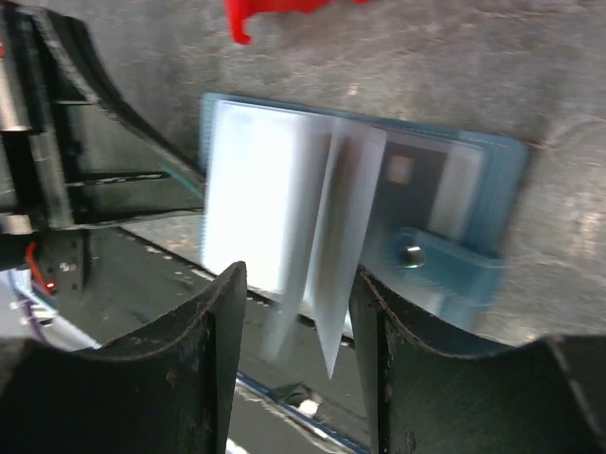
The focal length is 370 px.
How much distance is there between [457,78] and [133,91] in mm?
207

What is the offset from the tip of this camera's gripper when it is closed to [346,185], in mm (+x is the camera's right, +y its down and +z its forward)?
(22, -37, 16)

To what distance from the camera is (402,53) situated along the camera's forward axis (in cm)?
16.0

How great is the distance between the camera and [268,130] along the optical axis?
7.18 inches

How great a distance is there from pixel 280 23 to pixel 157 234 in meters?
0.164

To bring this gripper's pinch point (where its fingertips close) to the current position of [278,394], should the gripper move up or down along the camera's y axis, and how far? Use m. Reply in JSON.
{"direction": "down", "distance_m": 0.087}

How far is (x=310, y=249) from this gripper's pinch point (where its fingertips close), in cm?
4.6

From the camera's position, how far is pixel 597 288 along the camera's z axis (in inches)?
5.55

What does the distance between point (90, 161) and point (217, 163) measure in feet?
0.211

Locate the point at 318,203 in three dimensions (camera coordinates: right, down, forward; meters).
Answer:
(0.009, -0.012, 0.185)

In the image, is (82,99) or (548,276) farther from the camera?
(82,99)

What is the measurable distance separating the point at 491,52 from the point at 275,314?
0.561ft

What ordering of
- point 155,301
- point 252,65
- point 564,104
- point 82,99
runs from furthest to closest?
1. point 155,301
2. point 252,65
3. point 82,99
4. point 564,104

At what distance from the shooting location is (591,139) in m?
0.134

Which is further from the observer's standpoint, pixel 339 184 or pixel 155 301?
pixel 155 301

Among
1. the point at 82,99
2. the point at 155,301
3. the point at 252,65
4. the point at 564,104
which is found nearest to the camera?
the point at 564,104

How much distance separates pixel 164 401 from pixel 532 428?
0.170 ft

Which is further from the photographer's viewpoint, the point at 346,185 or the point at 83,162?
the point at 83,162

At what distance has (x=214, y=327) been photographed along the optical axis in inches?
3.66

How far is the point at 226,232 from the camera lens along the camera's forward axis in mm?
208

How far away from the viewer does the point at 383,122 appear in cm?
17.0

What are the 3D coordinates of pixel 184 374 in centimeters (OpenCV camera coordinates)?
(-2.2, 2.8, 7.0)

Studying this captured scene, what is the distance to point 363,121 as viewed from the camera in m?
0.174

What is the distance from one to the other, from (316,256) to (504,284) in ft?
0.283

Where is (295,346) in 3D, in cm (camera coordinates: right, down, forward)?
(-0.3, 7.1, 22.1)

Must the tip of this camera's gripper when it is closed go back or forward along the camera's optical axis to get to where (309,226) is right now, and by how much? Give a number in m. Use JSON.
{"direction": "forward", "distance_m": 0.040}

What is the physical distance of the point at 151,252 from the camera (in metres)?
0.272
